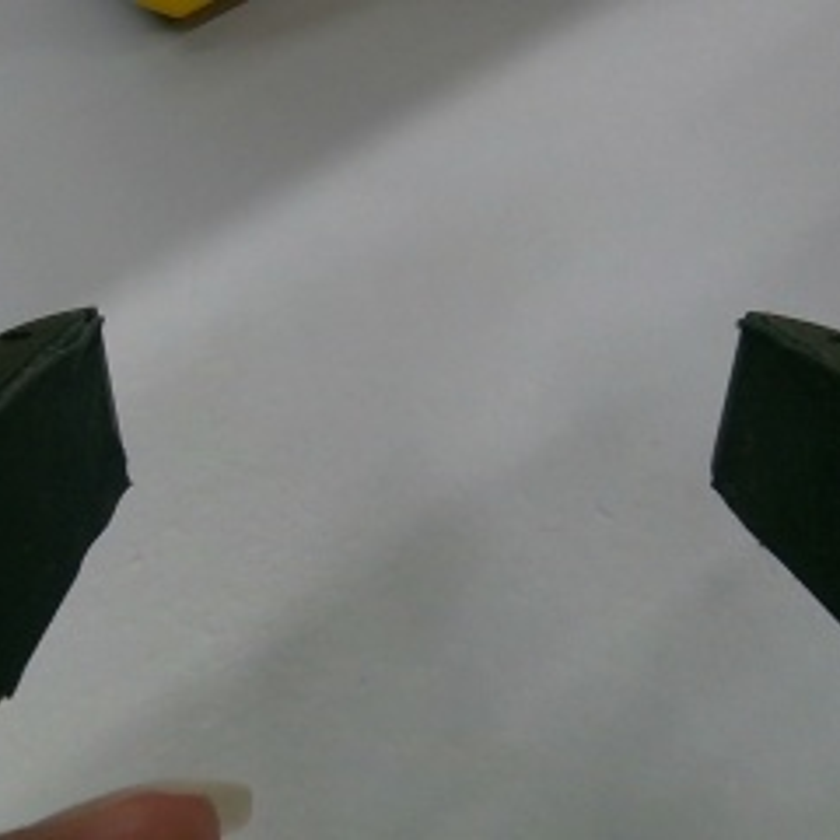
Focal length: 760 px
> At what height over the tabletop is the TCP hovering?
about 4.8cm
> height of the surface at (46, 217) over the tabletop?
about 0.0cm
